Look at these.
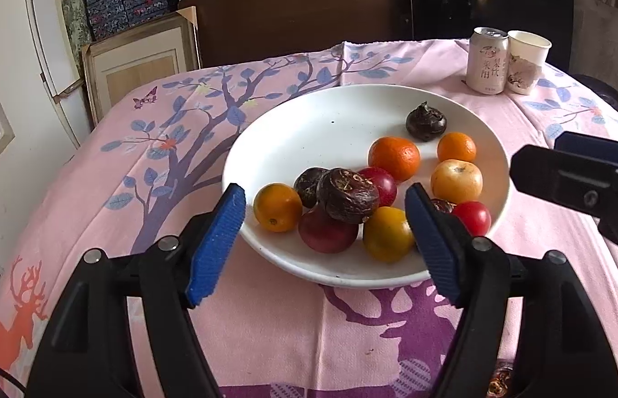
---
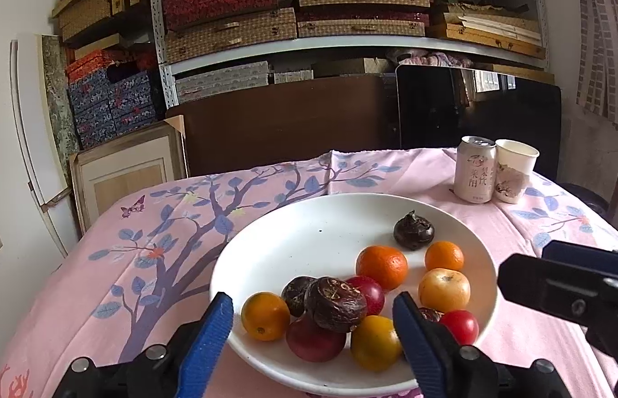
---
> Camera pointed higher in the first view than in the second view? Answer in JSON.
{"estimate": "no"}
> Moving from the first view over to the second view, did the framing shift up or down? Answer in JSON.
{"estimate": "up"}
